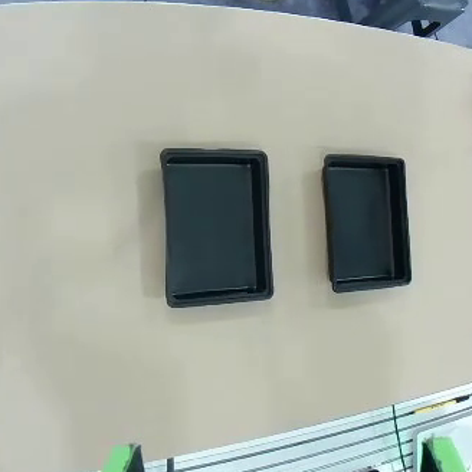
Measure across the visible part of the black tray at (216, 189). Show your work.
Physical size ≈ 13.0 cm
Opposite edges: (166, 228), (268, 225)
Apparent size = √((268 − 166)² + (228 − 225)²) = 102 px
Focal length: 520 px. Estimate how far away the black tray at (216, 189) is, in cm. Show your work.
Distance from the camera = focal length × physical size ÷ apparent size = 520 × 13.0 ÷ 102 = 66.3 cm
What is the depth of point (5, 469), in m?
0.554
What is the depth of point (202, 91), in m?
0.631
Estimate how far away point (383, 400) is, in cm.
78.7
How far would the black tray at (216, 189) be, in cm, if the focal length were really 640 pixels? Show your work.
Distance from the camera = focal length × physical size ÷ apparent size = 640 × 13.0 ÷ 102 = 81.6 cm
